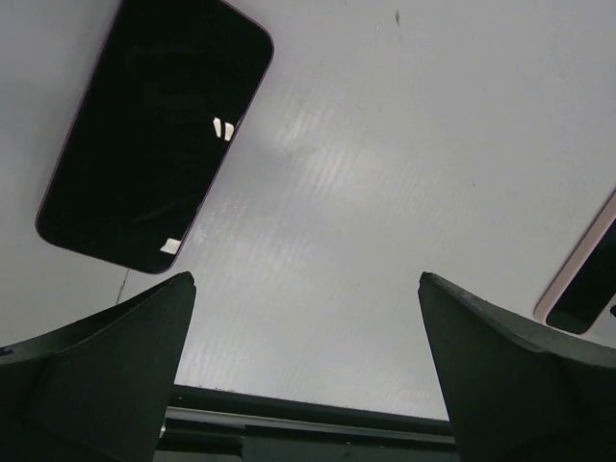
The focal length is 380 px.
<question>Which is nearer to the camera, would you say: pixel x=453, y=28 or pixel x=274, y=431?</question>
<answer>pixel x=453, y=28</answer>
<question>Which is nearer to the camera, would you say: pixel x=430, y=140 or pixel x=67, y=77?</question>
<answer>pixel x=67, y=77</answer>
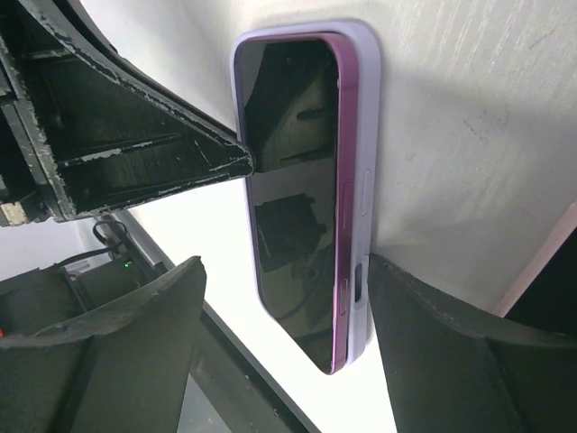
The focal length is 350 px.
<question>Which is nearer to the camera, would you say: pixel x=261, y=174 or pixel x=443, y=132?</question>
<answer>pixel x=443, y=132</answer>
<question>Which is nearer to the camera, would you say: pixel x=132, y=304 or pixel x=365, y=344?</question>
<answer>pixel x=132, y=304</answer>
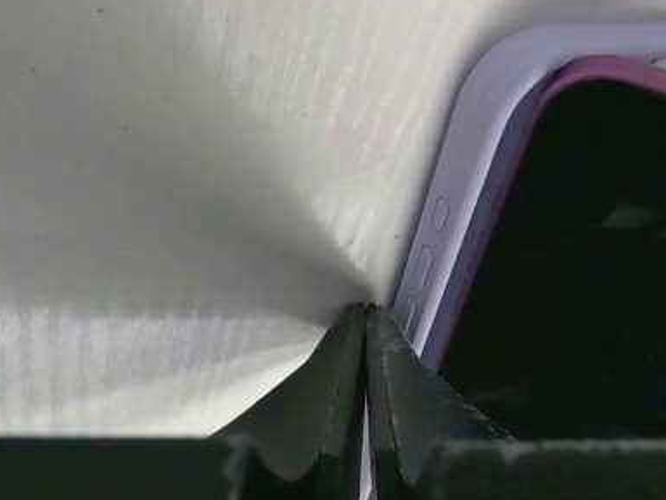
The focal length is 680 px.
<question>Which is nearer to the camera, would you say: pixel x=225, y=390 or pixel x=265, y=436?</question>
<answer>pixel x=265, y=436</answer>
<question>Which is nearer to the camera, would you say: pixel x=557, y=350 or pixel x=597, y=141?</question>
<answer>pixel x=597, y=141</answer>
